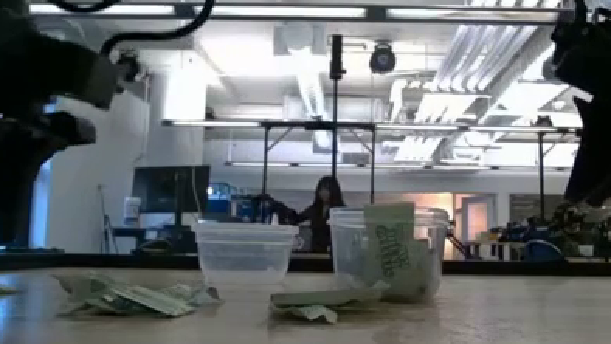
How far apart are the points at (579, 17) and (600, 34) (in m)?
0.020
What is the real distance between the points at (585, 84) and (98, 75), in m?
0.305
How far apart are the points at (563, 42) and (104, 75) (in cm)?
32.3
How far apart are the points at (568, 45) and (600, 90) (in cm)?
8.3
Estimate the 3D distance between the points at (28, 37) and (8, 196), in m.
0.111
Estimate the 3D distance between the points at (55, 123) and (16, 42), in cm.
10.2
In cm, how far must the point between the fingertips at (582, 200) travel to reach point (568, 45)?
12.1
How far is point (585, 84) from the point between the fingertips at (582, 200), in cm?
12.2
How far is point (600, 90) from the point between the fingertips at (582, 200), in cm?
12.2
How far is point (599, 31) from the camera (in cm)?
36.7
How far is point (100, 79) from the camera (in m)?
0.323
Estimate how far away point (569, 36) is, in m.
0.373
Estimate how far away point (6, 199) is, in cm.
34.7
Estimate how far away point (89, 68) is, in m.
0.312
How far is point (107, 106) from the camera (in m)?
0.341
